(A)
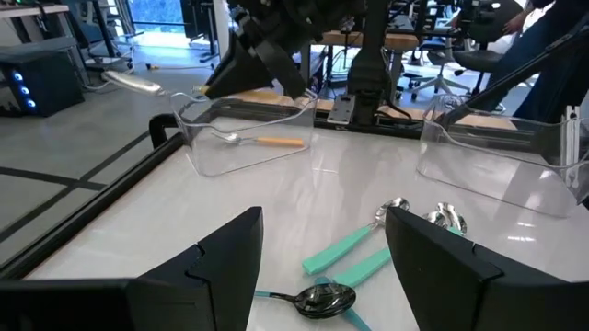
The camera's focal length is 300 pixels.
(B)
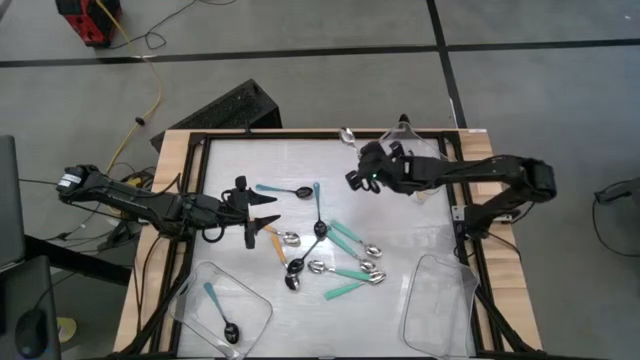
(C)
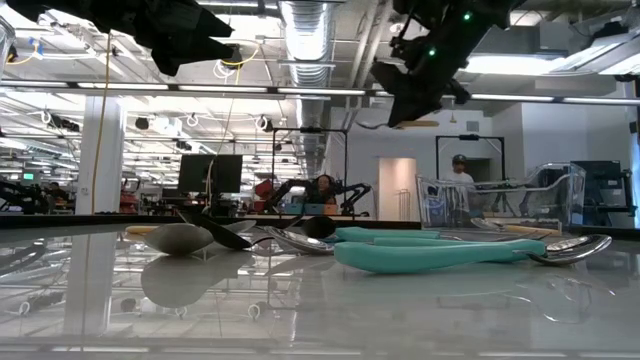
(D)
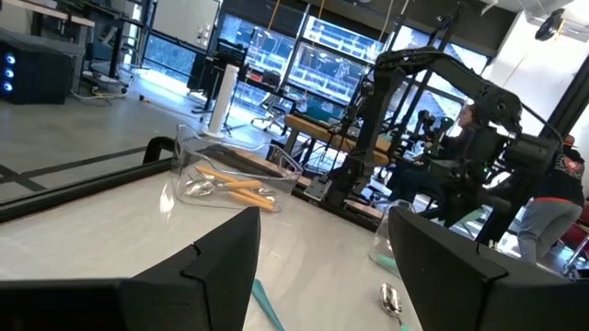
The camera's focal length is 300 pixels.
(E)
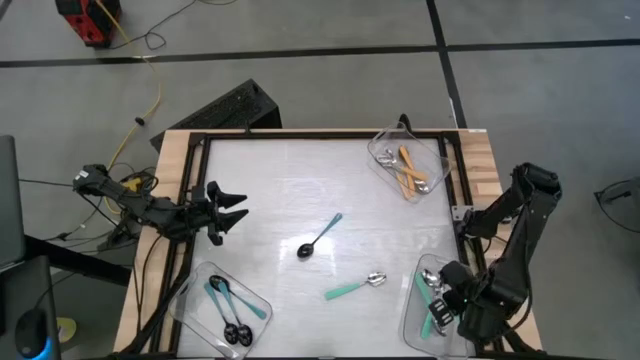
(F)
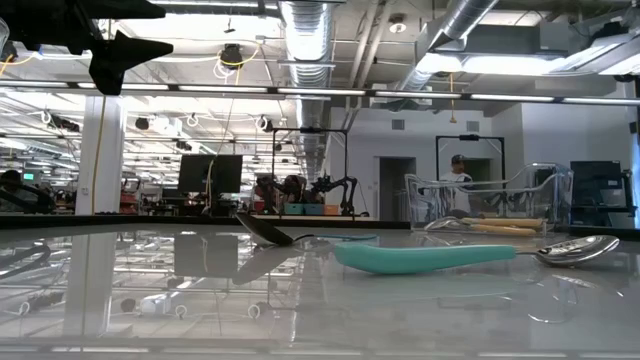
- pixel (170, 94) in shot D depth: 442.7 centimetres
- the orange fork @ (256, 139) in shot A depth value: 60.0 centimetres
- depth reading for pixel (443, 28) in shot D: 225.1 centimetres
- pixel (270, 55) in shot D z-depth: 439.3 centimetres
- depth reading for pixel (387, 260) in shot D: 60.0 centimetres
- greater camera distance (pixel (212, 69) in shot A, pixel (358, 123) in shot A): pixel (212, 69) in shot A
